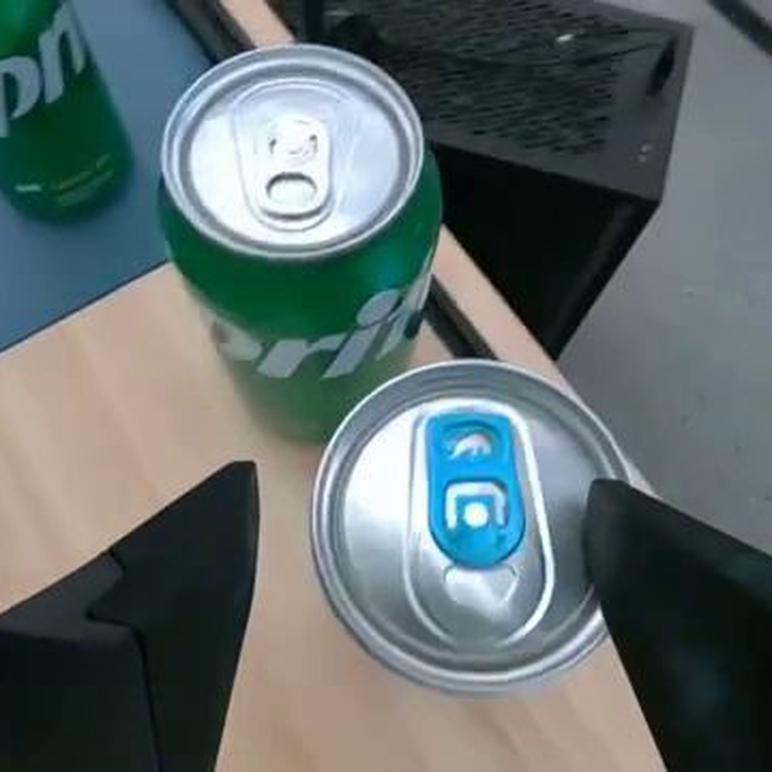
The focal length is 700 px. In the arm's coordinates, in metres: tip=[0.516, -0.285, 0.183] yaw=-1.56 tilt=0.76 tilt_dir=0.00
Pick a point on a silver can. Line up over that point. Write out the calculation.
Silver can: at (470, 526)
Where the gripper would land: (443, 522)
Error right in the picture ≈ 0.004 m
Error up in the picture ≈ -0.001 m
Picture right, in the arm's axes = (cos(yaw), sin(yaw)) = (cos(-1.56), sin(-1.56)) = (0.011, -1.000)
Picture up, in the arm's axes = (-sin(yaw), cos(yaw)) = (1.000, 0.011)
Move = error right × picture right + error up × picture up = 0.004 × (0.011, -1.000) + (-0.001) × (1.000, 0.011) = (-0.001, -0.004) m
Goal = tip + move = (0.516, -0.285) + (-0.001, -0.004) = (0.515, -0.289) m
Distance to move = √((-0.001)² + (-0.004)²) = 0.004 m
Already lined up (within 0.02 m)? 0.004 < 0.02, so yes
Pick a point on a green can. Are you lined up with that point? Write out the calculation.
Green can: at (305, 215)
Where the gripper would land: (443, 522)
Error right in the picture ≈ -0.026 m
Error up in the picture ≈ 0.059 m
Picture right, in the arm's axes = (cos(yaw), sin(yaw)) = (cos(-1.56), sin(-1.56)) = (0.011, -1.000)
Picture up, in the arm's axes = (-sin(yaw), cos(yaw)) = (1.000, 0.011)
Move = error right × picture right + error up × picture up = -0.026 × (0.011, -1.000) + 0.059 × (1.000, 0.011) = (0.059, 0.027) m
Goal = tip + move = (0.516, -0.285) + (0.059, 0.027) = (0.575, -0.258) m
Distance to move = √(0.059² + 0.027²) = 0.065 m
Lined up (within 0.02 m)? 0.065 ≥ 0.02, so no
